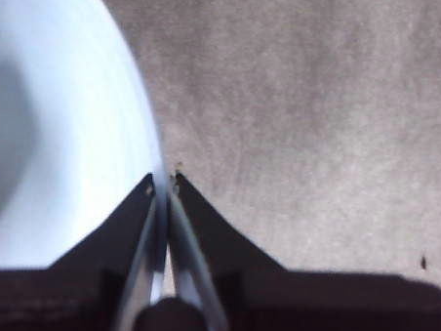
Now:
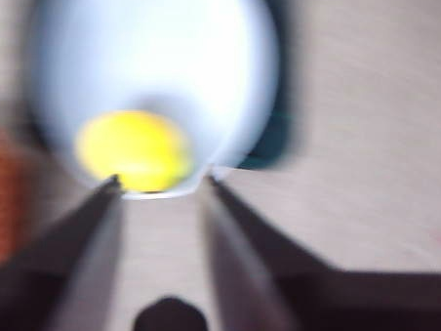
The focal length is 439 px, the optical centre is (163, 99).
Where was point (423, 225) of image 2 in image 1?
out of view
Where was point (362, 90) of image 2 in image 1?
out of view
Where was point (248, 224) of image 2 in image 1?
on the gripper
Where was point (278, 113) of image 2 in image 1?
out of view
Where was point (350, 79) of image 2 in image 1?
out of view
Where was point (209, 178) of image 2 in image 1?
on the gripper
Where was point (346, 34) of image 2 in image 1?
out of view
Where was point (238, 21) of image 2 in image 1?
out of view
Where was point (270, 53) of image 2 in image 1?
out of view
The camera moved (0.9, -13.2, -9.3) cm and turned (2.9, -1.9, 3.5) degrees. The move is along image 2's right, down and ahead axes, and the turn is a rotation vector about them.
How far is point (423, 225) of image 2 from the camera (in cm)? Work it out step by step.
Match in image 1: out of view, so can't triangulate
Estimated depth ≈ 26.3 cm
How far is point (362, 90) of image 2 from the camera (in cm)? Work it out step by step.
Match in image 1: out of view, so can't triangulate
Estimated depth ≈ 28.2 cm
